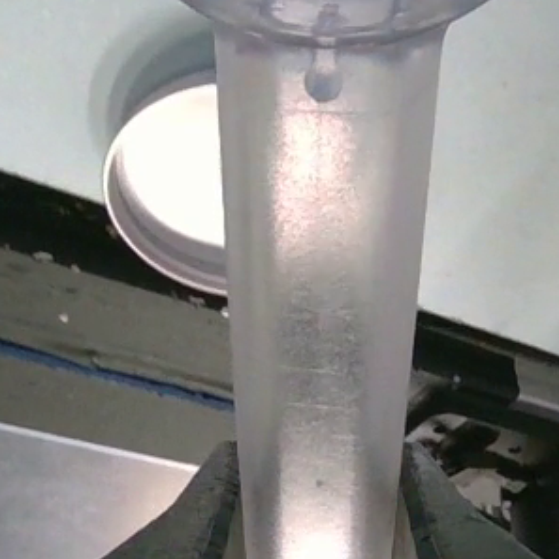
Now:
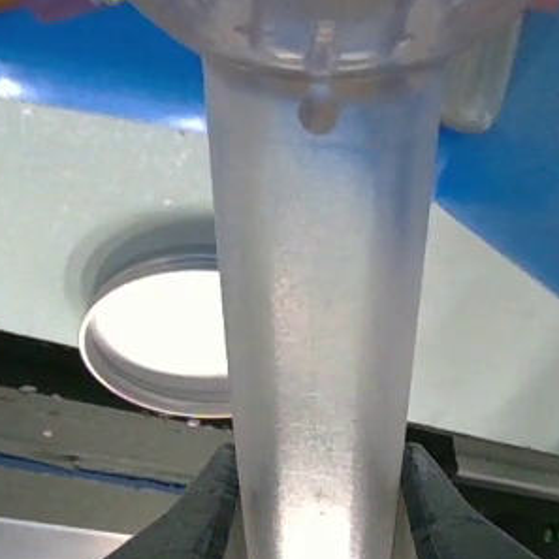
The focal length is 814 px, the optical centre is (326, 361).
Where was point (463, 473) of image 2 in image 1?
[525, 398]
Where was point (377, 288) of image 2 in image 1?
moved
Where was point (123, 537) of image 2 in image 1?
[143, 459]
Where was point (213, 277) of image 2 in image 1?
hidden
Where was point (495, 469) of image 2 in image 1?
out of view
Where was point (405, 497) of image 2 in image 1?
on the gripper
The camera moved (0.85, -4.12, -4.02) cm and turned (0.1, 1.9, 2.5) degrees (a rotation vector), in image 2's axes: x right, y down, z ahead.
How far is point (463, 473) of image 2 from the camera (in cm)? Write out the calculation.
Match in image 1: (525, 398)
Lens distortion: small
Corrected for the turn = (525, 398) rotated by (-0.1, -1.9, -2.5) degrees = (498, 391)
Disparity in y = 391 - 473 = -82 px
Pixels from centre = 391 - 361 = 30 px
Depth = (focal length * move down - pixels from centre * move ahead) / disparity = (814 * (-4.12) - 30 * (-4.02)) / (-82) = (-3353.68 - (-120.6)) / (-82) = -3233.08 / (-82) = 39.4 cm
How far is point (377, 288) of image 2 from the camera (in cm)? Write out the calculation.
Match in image 1: it moved, so can't triangulate
Estimated depth: about 9.6 cm
